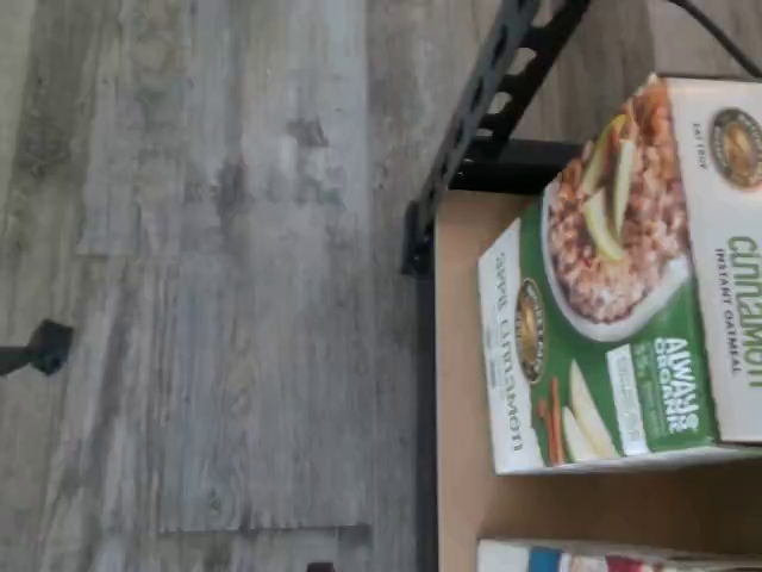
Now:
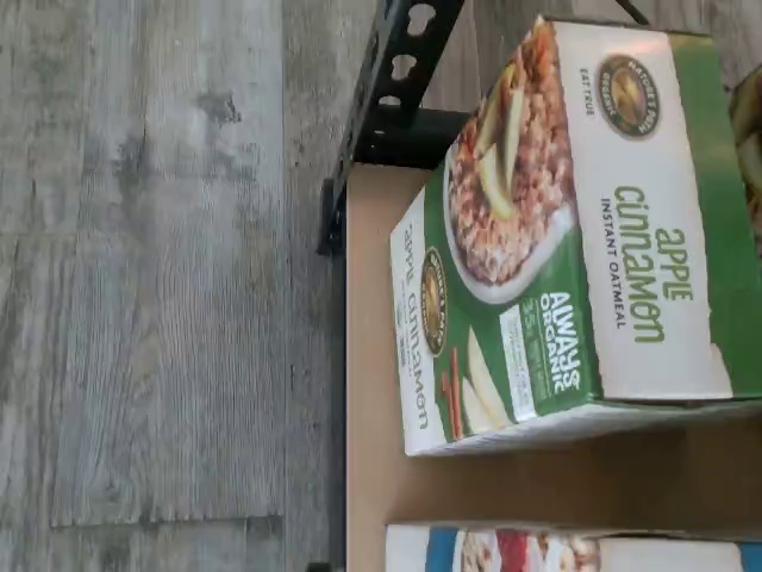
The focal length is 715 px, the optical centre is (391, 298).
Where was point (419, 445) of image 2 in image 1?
[512, 465]
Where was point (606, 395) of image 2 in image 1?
[723, 437]
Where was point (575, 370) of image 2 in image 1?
[693, 413]
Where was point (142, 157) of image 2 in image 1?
[237, 183]
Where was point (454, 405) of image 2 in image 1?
[553, 432]
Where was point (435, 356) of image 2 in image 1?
[531, 383]
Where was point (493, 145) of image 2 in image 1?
[600, 189]
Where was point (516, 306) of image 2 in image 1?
[626, 346]
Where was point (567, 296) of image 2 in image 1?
[684, 342]
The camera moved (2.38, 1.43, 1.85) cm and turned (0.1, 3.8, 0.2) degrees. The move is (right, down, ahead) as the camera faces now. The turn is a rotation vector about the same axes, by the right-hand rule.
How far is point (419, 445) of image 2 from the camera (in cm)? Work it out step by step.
Same point in image 1: (512, 465)
Lens distortion: small
With the camera's turn undone = (512, 465) rotated by (-0.1, -3.8, -0.2) degrees = (464, 464)
Parallax in x = 464 - 419 = 45 px
Pixels from centre = 464 - 391 = 73 px
Depth = (focal length × move right - pixels from centre × move ahead) / parallax = (715 × 2.38 - 73 × 1.85) / 45 = (1701.7 - 135.05) / 45 = 1566.65 / 45 = 34.8 cm
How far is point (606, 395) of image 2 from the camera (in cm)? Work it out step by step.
Same point in image 1: (723, 437)
Lens distortion: small
With the camera's turn undone = (723, 437) rotated by (-0.1, -3.8, -0.2) degrees = (668, 433)
Parallax in x = 668 - 606 = 62 px
Pixels from centre = 668 - 391 = 277 px
Depth = (focal length × move right - pixels from centre × move ahead) / parallax = (715 × 2.38 - 277 × 1.85) / 62 = (1701.7 - 512.45) / 62 = 1189.25 / 62 = 19.2 cm
